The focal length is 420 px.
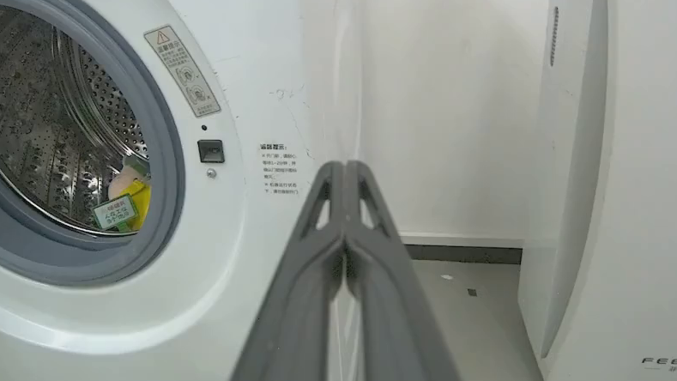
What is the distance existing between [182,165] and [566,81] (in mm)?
467

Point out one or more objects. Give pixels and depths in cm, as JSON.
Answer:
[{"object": "plush toy", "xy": [124, 201], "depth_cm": 58.7}]

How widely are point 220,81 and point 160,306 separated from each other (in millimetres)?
284

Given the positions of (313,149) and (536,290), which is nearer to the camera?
(313,149)

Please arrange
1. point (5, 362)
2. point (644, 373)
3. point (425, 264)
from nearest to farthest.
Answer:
point (5, 362) < point (644, 373) < point (425, 264)

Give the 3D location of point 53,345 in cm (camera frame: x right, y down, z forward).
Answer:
(-34.1, 18.5, 51.3)

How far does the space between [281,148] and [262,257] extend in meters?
0.11

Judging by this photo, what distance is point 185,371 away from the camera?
494 mm

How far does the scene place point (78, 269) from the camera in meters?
0.48

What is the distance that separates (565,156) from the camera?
550mm

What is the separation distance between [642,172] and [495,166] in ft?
1.28

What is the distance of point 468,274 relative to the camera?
95.4cm

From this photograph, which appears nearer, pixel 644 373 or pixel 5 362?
pixel 5 362

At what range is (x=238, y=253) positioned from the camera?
1.326 feet

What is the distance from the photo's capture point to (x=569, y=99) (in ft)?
1.70

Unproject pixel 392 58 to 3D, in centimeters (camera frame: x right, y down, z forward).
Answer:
(10.4, -25.4, 79.6)

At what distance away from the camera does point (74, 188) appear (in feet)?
2.08

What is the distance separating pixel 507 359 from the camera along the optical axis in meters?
0.75
